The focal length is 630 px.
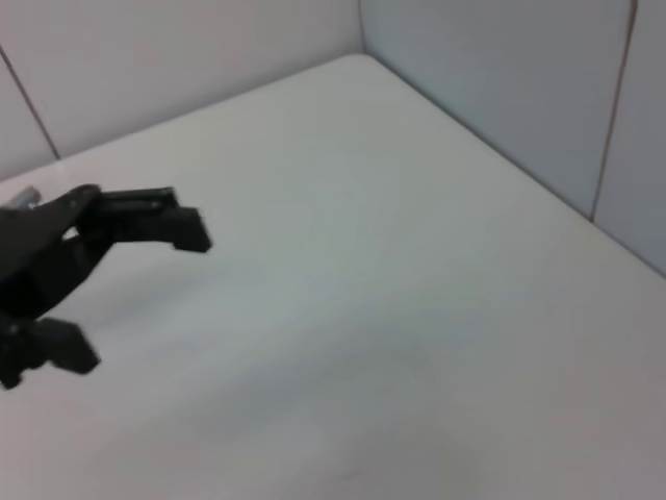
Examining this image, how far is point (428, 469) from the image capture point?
39.0 cm

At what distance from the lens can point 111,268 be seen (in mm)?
557

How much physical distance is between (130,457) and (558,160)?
40.3 centimetres

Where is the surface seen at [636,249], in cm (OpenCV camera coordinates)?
(22.9, -0.2, 49.3)

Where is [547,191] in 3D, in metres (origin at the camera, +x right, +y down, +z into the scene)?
(0.182, -0.053, 0.556)

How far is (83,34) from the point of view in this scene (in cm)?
63.9

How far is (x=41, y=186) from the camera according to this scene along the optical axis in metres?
0.661

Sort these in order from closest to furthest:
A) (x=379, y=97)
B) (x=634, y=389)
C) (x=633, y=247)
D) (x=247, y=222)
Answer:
(x=634, y=389) < (x=633, y=247) < (x=247, y=222) < (x=379, y=97)

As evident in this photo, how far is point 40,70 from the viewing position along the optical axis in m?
0.641

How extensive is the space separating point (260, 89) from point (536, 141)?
1.126ft

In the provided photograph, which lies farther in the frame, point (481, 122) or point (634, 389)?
point (481, 122)

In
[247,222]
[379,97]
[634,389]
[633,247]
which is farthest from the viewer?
[379,97]

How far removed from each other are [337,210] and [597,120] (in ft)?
0.743

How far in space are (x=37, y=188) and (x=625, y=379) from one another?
0.577 meters

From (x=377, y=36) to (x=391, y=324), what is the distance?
406mm

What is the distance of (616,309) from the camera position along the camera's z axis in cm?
45.7

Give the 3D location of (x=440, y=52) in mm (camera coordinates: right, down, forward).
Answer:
(100, -197, 628)

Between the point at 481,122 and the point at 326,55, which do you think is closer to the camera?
the point at 481,122

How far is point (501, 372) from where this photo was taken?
1.417ft

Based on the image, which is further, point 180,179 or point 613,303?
point 180,179

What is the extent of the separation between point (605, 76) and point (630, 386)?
0.700 ft

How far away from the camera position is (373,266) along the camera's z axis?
51.8cm

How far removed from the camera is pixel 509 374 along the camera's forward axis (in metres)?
0.430
